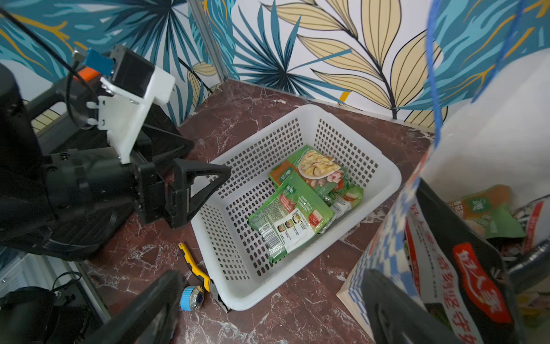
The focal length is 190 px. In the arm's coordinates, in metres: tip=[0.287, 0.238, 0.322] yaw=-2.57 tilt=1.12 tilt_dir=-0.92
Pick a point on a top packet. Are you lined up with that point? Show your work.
Top packet: pixel (292, 215)
Going straight down, the gripper lands at: (300, 314)
Gap right in the image: about -0.001 m
Gap up in the image: about 0.156 m
Image right, in the arm's axes = (cos(yaw), sin(yaw)) = (cos(-2.57), sin(-2.57)) = (-0.841, -0.541)
Image up, in the arm's axes = (-sin(yaw), cos(yaw)) = (0.541, -0.841)
Move = gap right * image right + gap up * image up = -0.001 * (-0.841, -0.541) + 0.156 * (0.541, -0.841) = (0.085, -0.131) m
Goal = tip + move = (0.287, 0.238) + (0.085, -0.131) = (0.372, 0.107) m
Length of the move = sqrt(0.085^2 + (-0.131)^2) = 0.156 m
Lined up (within 0.02 m)? 0.156 >= 0.02, so no
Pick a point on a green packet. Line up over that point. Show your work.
Green packet: pixel (487, 214)
Going straight down, the gripper lands at: (300, 314)
Gap right in the image: about 0.271 m
Gap up in the image: about 0.099 m
Image right, in the arm's axes = (cos(yaw), sin(yaw)) = (cos(-2.57), sin(-2.57)) = (-0.841, -0.541)
Image up, in the arm's axes = (-sin(yaw), cos(yaw)) = (0.541, -0.841)
Move = gap right * image right + gap up * image up = 0.271 * (-0.841, -0.541) + 0.099 * (0.541, -0.841) = (-0.174, -0.230) m
Goal = tip + move = (0.287, 0.238) + (-0.174, -0.230) = (0.113, 0.008) m
Length of the move = sqrt((-0.174)^2 + (-0.230)^2) = 0.288 m
Lined up already (within 0.02 m)? 0.288 >= 0.02, so no
